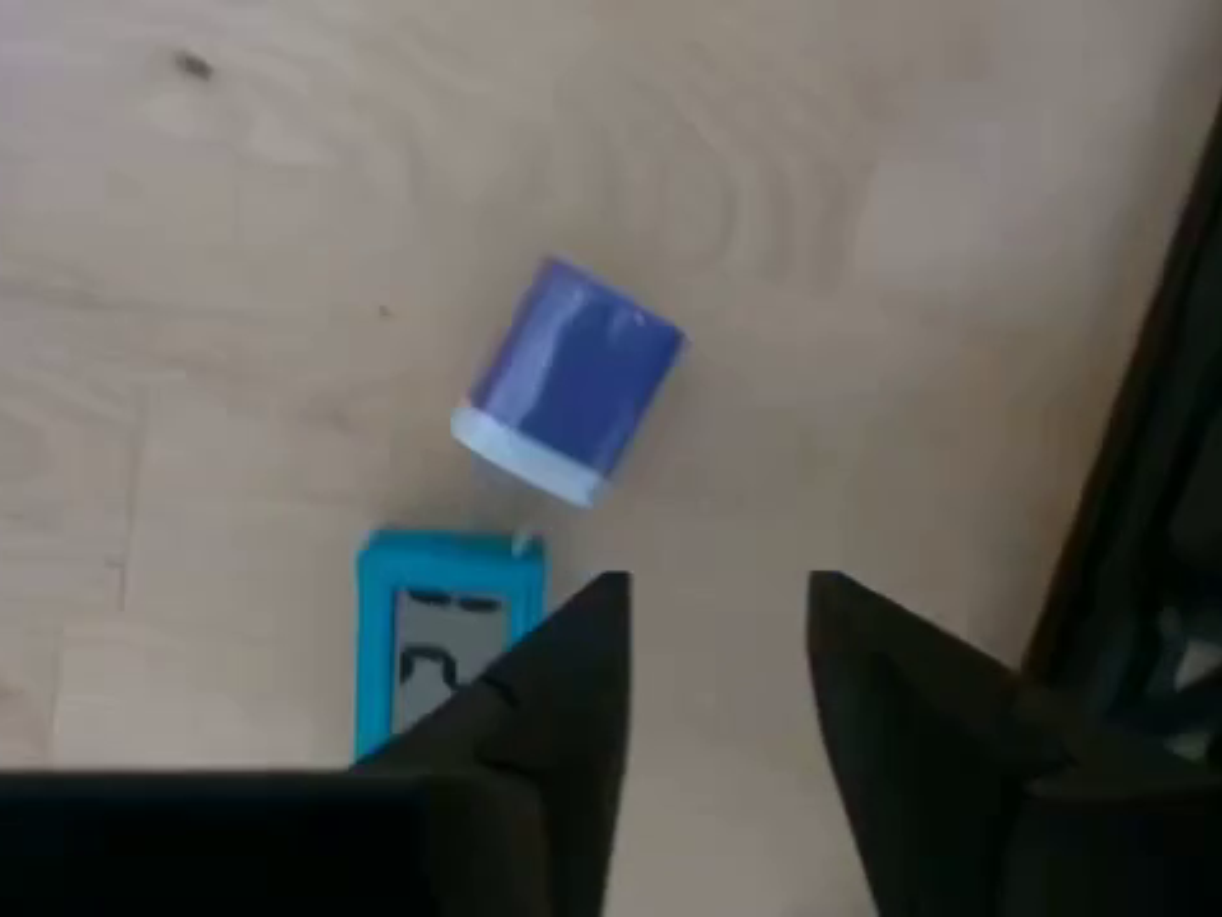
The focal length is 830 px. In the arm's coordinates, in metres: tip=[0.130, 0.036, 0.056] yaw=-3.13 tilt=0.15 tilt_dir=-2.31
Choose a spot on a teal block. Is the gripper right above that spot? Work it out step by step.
Teal block: at (436, 640)
Where the gripper would land: (658, 471)
Offset right in the picture ~ -0.046 m
Offset up in the picture ~ -0.029 m
Picture right, in the arm's axes = (cos(yaw), sin(yaw)) = (cos(-3.13), sin(-3.13)) = (-1.000, -0.012)
Picture up, in the arm's axes = (-sin(yaw), cos(yaw)) = (0.012, -1.000)
Move = offset right * picture right + offset up * picture up = -0.046 * (-1.000, -0.012) + (-0.029) * (0.012, -1.000) = (0.046, 0.030) m
Target = tip + move = (0.130, 0.036) + (0.046, 0.030) = (0.176, 0.066) m
Distance to move = sqrt(0.046**2 + 0.030**2) = 0.055 m
Lined up (within 0.02 m)? 0.055 >= 0.02, so no
